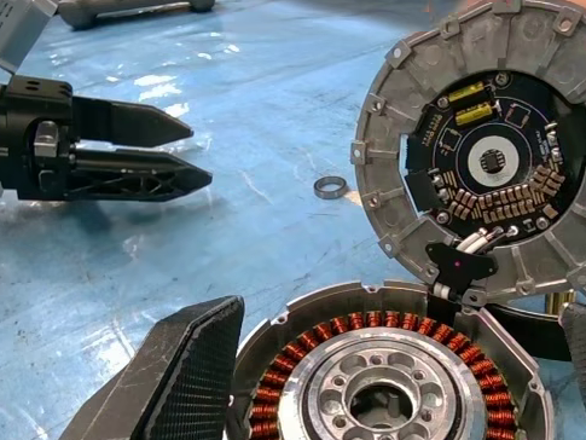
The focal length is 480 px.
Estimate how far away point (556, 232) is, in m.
0.146
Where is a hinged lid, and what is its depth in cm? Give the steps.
Location: (510, 156)
Opposite edges: (448, 19), (578, 287)
Size in the image = sqrt((578 - 448)^2 + (287 - 19)^2) = 298 px
True size: about 8.8 cm
Depth = focal length * true size / size in the image = 480 * 8.8 / 298 = 14.2 cm
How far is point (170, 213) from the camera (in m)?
0.277
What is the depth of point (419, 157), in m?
0.159
